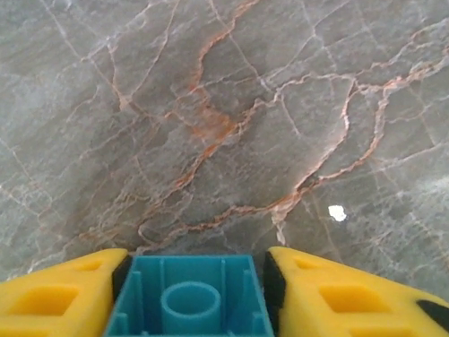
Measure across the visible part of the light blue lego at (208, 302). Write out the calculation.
Physical size ≈ 3.1 cm
Opposite edges: (116, 302), (263, 302)
Apparent size = 263 - 116 = 147 px
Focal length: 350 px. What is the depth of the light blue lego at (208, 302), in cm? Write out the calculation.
Depth = focal length * physical size / apparent size = 350 * 3.1 / 147 = 7.4 cm
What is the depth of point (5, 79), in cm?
8.8
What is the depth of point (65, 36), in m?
0.09
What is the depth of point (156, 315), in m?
0.08
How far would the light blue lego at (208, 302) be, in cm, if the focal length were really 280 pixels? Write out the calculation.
Depth = focal length * physical size / apparent size = 280 * 3.1 / 147 = 5.9 cm
